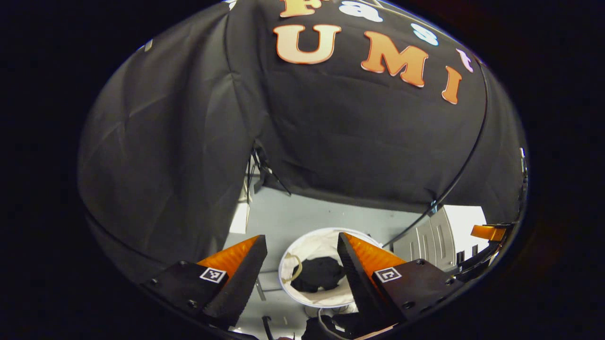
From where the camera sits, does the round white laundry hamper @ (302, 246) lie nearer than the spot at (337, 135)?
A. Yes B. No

A

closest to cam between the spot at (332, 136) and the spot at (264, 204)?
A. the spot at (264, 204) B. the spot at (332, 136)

B

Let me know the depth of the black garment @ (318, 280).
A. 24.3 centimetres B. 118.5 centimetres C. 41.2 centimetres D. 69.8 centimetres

D

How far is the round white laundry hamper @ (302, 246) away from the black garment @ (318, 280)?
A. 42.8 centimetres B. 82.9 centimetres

A

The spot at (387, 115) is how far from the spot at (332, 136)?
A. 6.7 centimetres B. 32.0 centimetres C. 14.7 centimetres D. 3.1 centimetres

B

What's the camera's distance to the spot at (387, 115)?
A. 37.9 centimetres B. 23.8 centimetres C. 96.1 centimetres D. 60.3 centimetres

D

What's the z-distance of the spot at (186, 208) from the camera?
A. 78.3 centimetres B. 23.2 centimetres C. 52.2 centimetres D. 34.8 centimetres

C

